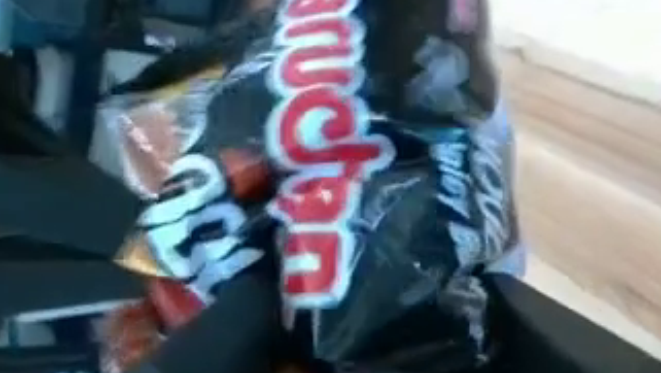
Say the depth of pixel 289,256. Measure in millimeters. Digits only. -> 105
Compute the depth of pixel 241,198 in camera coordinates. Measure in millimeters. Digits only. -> 112
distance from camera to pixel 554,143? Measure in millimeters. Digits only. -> 289
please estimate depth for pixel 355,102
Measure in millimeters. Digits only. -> 109
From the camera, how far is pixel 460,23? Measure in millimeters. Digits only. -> 116
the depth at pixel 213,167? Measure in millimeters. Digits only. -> 114
